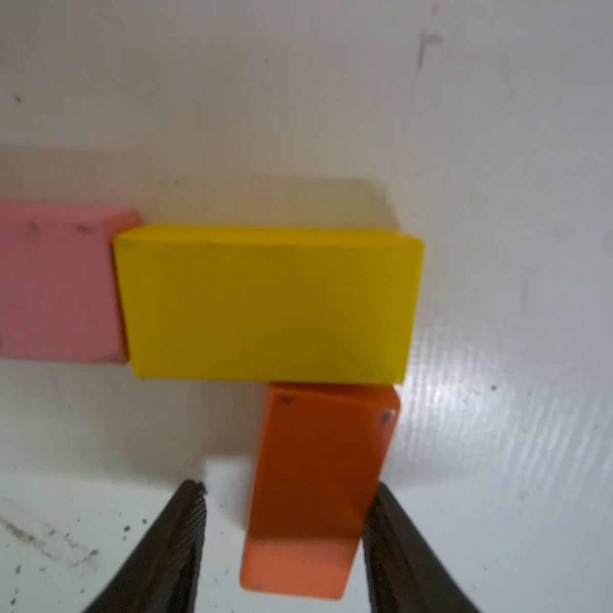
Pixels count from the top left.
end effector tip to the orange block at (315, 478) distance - 21 mm
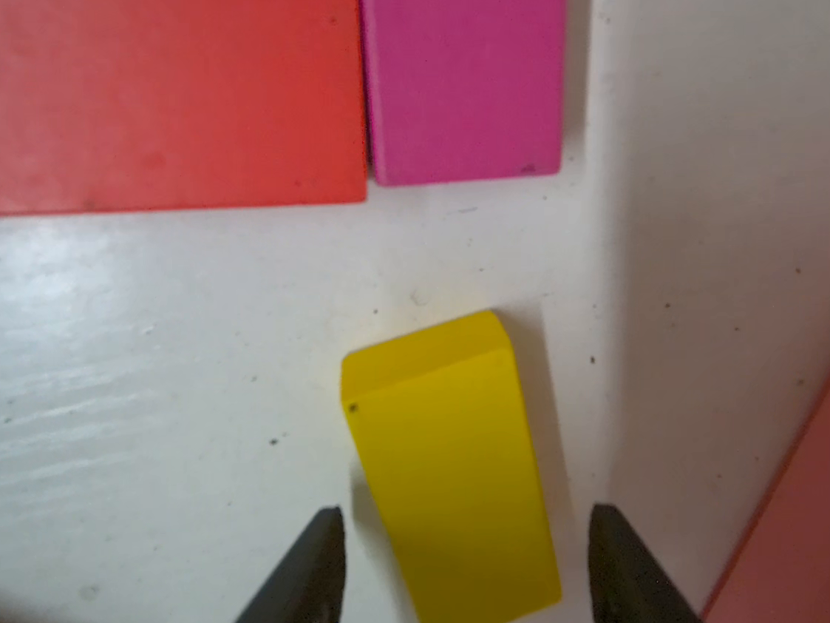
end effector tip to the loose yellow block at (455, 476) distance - 16 mm
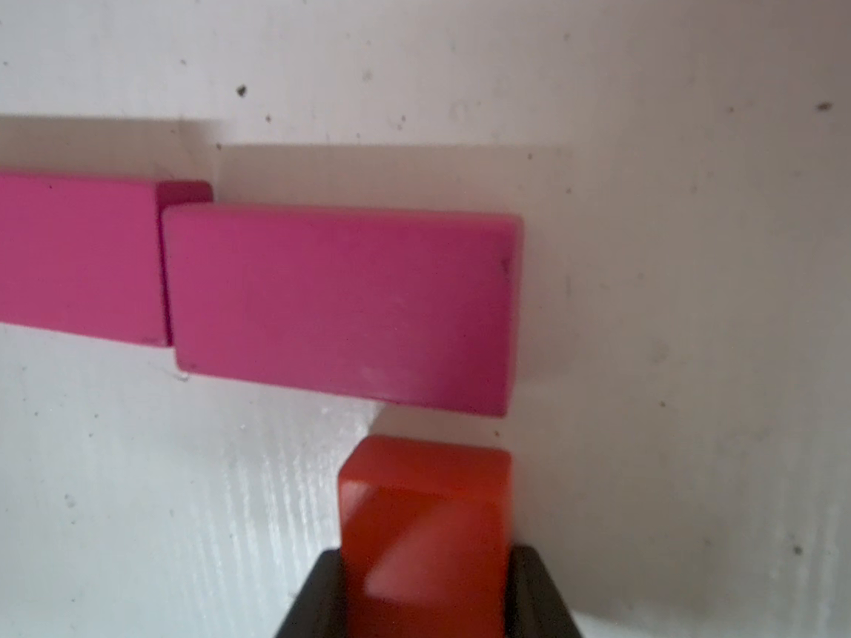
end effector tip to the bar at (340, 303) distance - 53 mm
